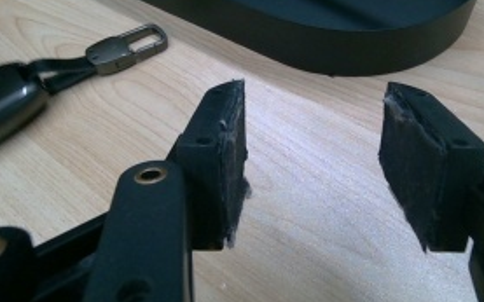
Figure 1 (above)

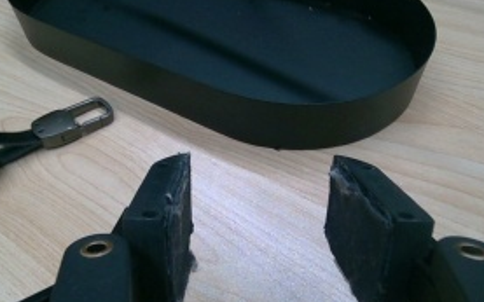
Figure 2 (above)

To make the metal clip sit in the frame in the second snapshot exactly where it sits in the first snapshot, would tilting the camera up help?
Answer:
No
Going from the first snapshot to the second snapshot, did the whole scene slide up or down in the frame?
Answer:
Down
